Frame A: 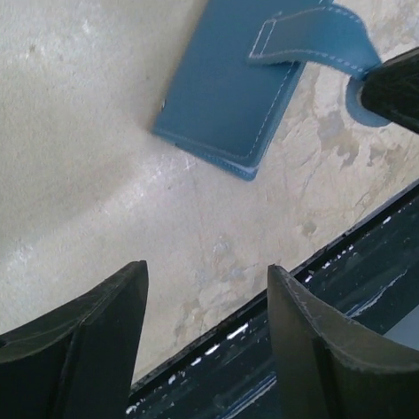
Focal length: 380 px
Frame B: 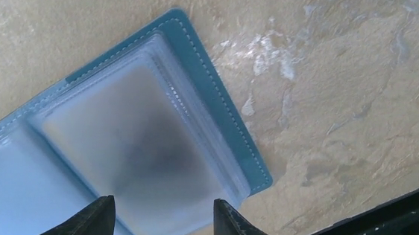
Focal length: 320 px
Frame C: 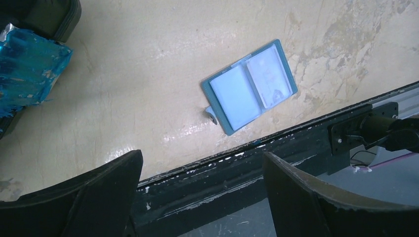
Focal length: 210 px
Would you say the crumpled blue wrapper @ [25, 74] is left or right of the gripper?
left
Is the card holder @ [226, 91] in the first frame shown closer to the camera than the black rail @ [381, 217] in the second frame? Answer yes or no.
yes
